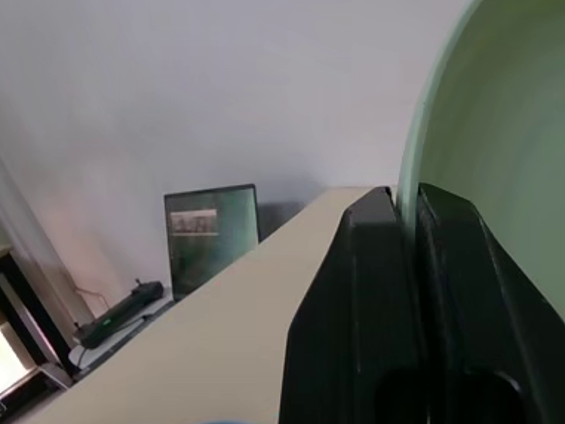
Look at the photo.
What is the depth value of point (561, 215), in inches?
5.3 in.
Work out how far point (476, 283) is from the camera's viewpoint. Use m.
0.071 m.
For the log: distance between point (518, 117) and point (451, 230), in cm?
6.7 cm.
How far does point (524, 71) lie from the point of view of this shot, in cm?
13.0 cm.
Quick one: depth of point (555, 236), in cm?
13.3 cm.
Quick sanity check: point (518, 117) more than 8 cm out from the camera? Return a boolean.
True
